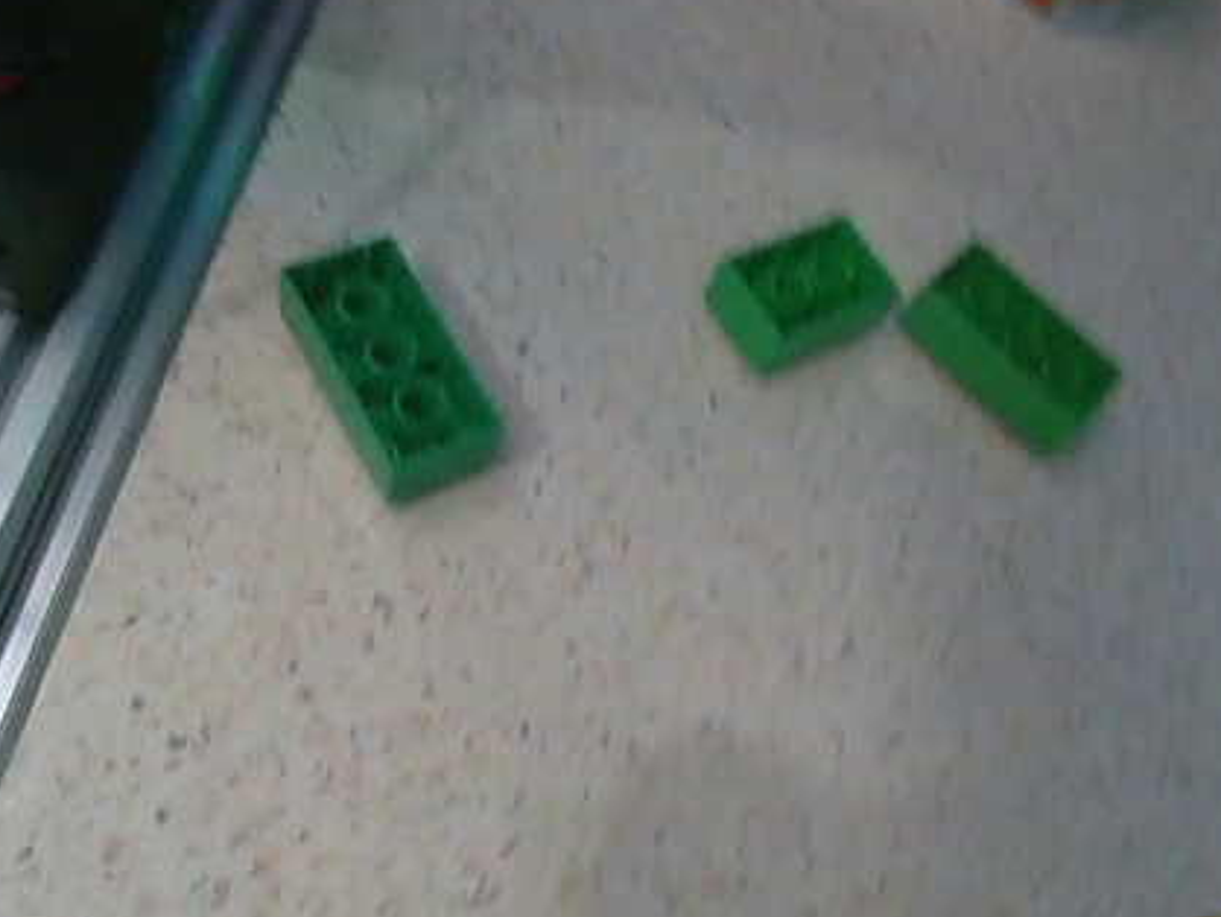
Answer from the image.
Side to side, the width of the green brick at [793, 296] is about 3.4 cm.
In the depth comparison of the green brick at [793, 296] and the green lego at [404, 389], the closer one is the green lego.
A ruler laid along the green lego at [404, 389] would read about 6.7 cm.
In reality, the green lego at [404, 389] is 3.5 cm wide.
